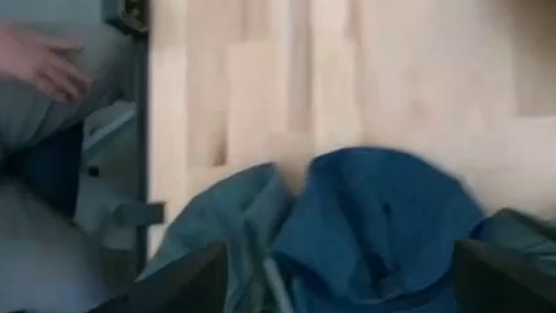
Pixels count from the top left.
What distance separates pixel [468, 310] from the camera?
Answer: 9.3 centimetres.
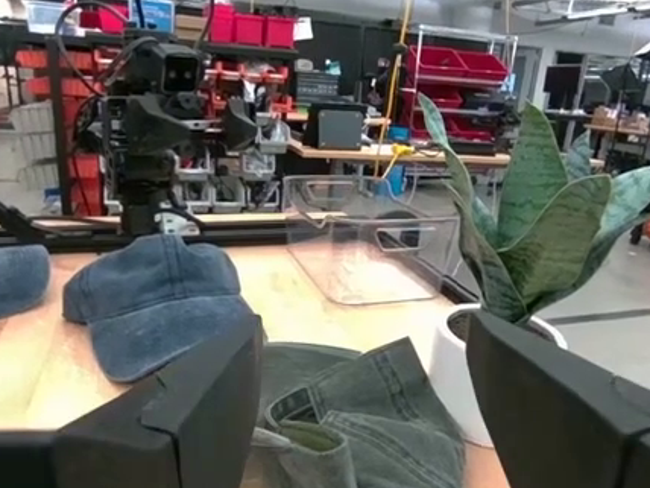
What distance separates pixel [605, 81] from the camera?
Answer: 522.1 centimetres.
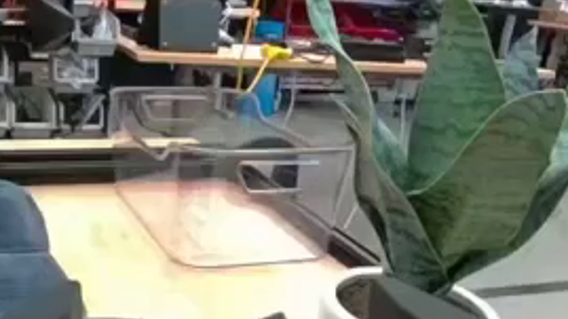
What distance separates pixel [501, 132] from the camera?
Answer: 28.2 centimetres.
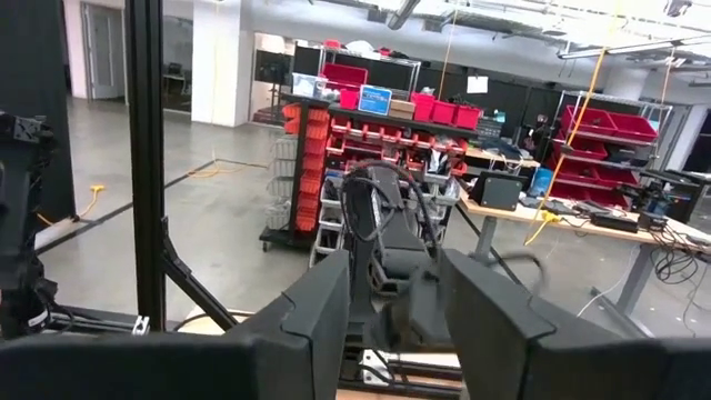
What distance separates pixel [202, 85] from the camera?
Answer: 549.5 centimetres.
